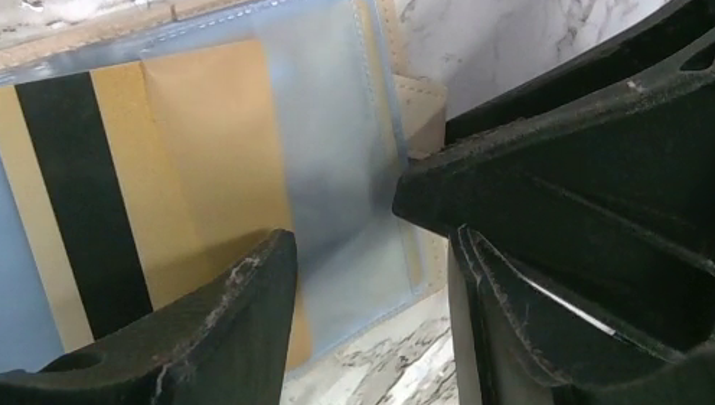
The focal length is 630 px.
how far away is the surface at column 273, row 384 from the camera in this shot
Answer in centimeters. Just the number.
12.9
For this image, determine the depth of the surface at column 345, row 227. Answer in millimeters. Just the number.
175
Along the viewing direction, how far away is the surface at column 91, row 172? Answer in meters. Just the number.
0.134
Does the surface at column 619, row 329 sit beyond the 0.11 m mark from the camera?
yes
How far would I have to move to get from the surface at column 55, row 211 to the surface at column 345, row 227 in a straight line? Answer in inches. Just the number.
2.8
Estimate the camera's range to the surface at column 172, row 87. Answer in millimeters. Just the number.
139
